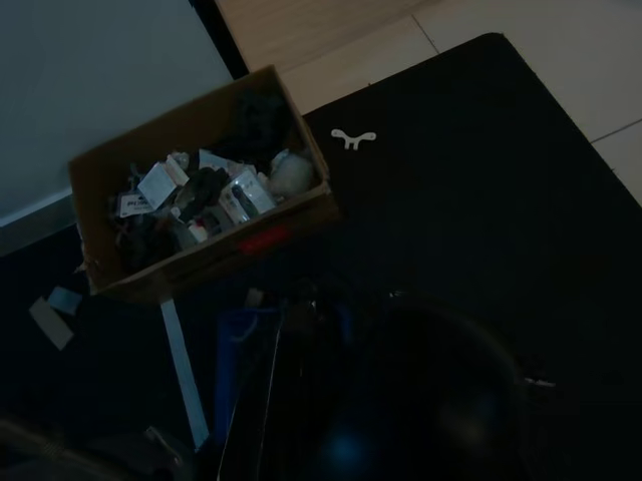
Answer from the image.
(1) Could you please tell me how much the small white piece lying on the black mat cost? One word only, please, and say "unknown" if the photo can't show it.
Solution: Unknown
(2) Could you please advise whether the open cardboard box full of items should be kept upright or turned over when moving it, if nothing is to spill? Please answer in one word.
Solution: Upright
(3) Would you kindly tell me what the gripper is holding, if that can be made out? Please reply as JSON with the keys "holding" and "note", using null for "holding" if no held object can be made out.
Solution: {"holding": null, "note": "The lower part of the photo is too dark and blurry to make out any held object."}
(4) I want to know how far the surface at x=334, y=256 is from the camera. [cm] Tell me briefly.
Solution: The distance from the camera to the surface at x=334, y=256 is 88.5 cm.
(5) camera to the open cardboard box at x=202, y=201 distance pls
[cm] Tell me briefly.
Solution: The estimated depth of the open cardboard box at x=202, y=201 from the camera is 83.1 cm.
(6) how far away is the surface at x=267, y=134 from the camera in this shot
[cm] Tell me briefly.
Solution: The range from the camera to the surface at x=267, y=134 is 89.7 cm.
